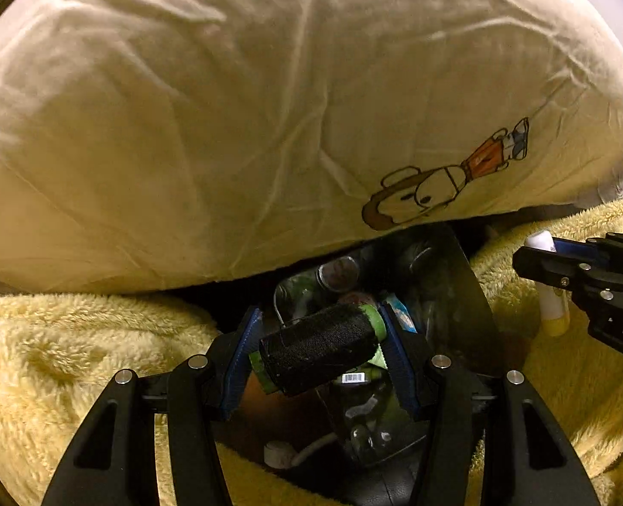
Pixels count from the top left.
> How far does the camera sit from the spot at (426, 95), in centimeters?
8
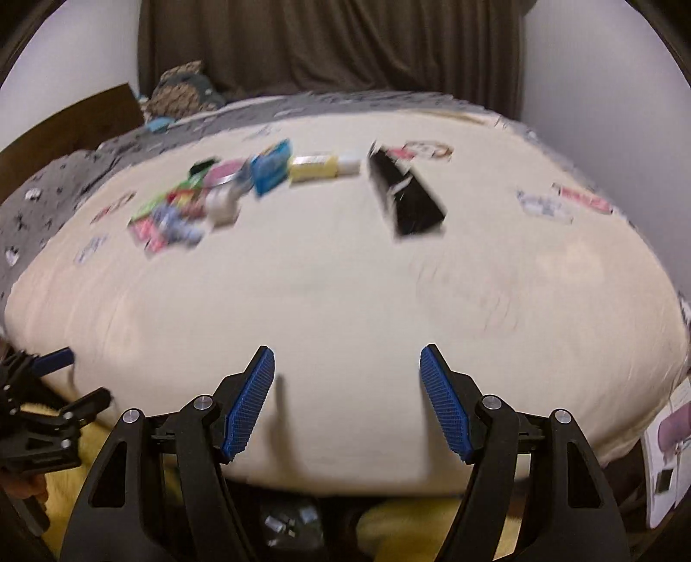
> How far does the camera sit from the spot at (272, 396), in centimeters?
13
